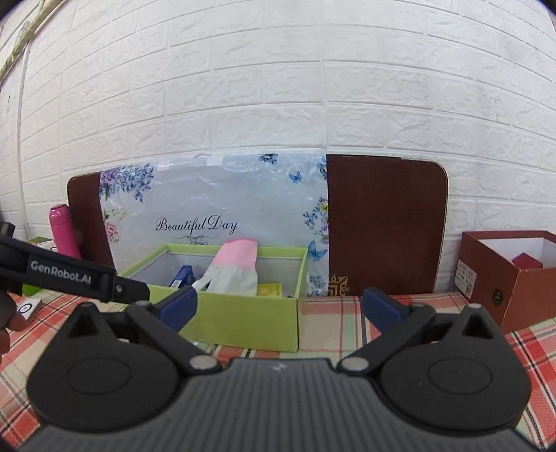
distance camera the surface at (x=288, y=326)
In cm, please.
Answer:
About 30 cm.
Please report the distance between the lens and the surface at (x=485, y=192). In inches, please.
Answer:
About 15 in.
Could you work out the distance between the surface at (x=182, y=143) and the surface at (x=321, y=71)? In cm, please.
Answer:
About 28 cm.
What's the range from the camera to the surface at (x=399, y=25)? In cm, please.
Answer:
About 32 cm.
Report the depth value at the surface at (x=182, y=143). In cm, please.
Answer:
About 45 cm.
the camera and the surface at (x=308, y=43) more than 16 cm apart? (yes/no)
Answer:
Yes.
